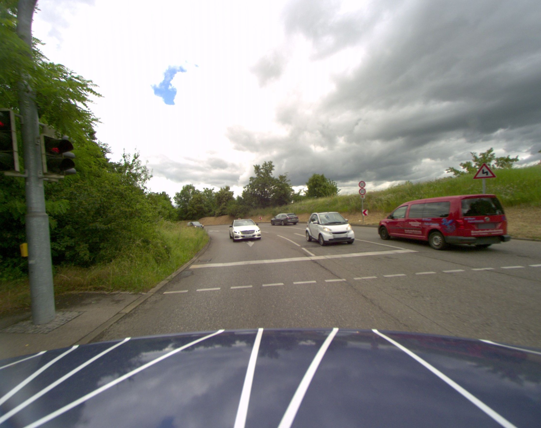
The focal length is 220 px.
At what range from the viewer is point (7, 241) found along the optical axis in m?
4.34

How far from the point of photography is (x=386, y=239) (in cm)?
1118

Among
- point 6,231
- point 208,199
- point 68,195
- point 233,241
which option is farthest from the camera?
point 208,199

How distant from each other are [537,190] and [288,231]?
14.6 meters

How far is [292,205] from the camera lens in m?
38.8

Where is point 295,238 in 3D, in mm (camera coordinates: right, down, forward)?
(1526, 1539, 14006)

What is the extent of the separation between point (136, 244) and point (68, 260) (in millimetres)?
1585

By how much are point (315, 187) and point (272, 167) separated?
9872mm

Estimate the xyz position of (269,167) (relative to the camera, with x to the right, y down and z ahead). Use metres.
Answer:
(-0.30, -9.69, 46.98)

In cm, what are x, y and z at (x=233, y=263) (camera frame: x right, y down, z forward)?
(-140, 181, 812)

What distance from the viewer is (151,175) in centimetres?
930

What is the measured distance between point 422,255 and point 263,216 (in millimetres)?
36473

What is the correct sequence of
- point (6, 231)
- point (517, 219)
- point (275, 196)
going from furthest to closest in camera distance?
point (275, 196), point (517, 219), point (6, 231)

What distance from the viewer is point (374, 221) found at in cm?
2016

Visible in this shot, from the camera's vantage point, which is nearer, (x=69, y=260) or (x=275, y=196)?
(x=69, y=260)

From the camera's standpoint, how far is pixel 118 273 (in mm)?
4816

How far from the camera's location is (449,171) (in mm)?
34065

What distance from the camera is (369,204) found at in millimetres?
22118

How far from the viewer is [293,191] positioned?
48.6 meters

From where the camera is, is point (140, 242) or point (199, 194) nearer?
point (140, 242)

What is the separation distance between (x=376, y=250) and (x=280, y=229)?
13.4m

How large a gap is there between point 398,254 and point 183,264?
7574 millimetres
